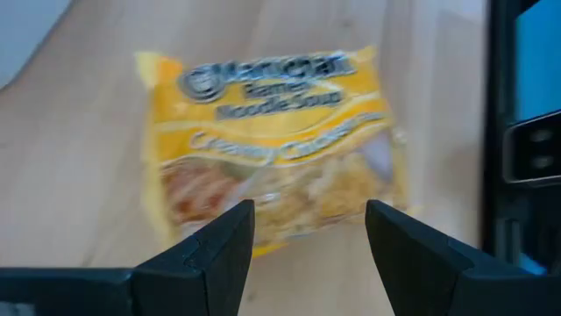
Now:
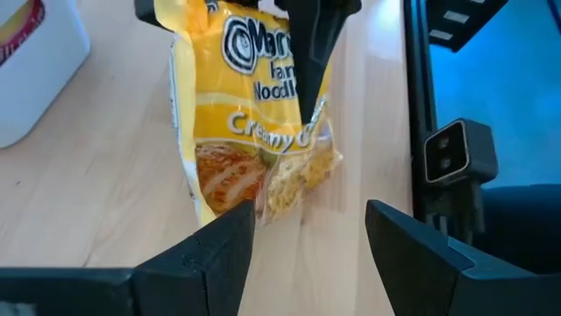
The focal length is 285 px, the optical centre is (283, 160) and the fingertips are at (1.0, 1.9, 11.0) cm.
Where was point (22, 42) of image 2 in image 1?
out of view
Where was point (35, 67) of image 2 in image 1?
out of view
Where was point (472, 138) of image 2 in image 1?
out of view
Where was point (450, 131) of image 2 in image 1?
[551, 122]
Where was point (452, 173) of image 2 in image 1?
[551, 177]
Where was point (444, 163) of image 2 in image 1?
[540, 162]
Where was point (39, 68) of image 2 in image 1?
out of view
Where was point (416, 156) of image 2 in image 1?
[491, 147]
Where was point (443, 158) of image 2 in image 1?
[539, 155]
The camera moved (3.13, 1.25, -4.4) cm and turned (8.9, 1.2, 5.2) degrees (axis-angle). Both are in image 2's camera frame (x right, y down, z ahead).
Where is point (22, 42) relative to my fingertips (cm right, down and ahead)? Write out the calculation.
Same point in image 1: out of view, so can't triangulate
Estimated depth: about 17.9 cm
Right of the camera: about -16.6 cm
Down from the camera: about -7.5 cm
From the fingertips = (right, down, depth) - fingertips = (-16.6, -7.5, 17.9) - (1.0, 1.9, 11.0) = (-17.6, -9.4, 6.9) cm
Between the fingers? no
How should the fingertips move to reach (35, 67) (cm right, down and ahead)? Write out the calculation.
Same point in image 1: out of view, so can't triangulate
Estimated depth: about 19.5 cm
Right of the camera: about -17.2 cm
Down from the camera: about -6.5 cm
From the fingertips = (right, down, depth) - fingertips = (-17.2, -6.5, 19.5) - (1.0, 1.9, 11.0) = (-18.2, -8.4, 8.5) cm
Between the fingers? no
